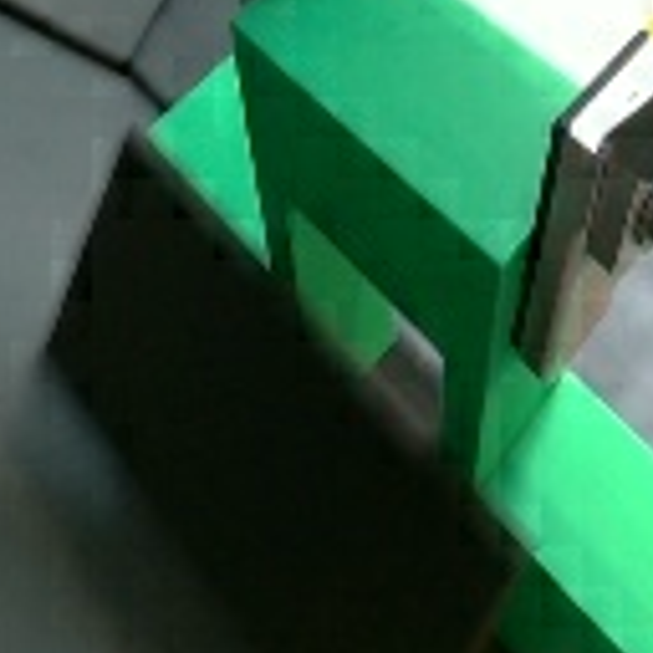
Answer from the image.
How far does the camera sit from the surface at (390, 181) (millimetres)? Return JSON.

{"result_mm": 129}

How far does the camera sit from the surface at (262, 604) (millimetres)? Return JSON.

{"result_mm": 161}

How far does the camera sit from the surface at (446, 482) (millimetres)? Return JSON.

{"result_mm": 143}

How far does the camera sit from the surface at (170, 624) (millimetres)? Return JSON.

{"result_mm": 154}

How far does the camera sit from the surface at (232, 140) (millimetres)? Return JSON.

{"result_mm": 212}

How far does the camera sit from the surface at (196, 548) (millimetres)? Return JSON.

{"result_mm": 171}

